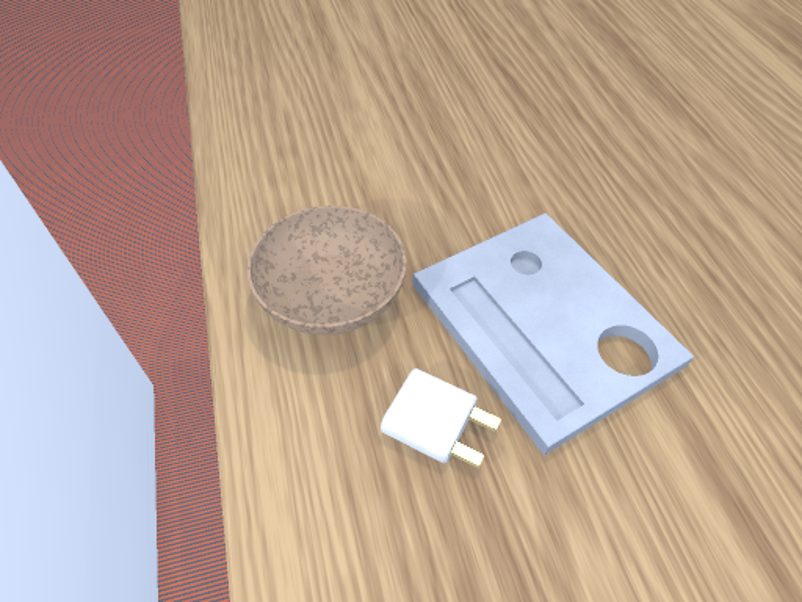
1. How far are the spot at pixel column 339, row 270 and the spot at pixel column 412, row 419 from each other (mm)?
115
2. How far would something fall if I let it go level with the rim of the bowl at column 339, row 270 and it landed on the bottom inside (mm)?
25
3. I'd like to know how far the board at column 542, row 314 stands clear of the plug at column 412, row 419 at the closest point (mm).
11
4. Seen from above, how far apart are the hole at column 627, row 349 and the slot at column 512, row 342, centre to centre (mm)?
64
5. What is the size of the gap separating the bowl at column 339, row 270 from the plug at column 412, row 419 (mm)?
35
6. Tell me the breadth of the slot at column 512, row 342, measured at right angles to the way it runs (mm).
19
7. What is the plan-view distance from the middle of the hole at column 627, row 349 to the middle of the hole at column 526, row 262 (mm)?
80
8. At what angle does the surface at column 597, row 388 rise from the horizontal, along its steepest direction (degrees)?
0
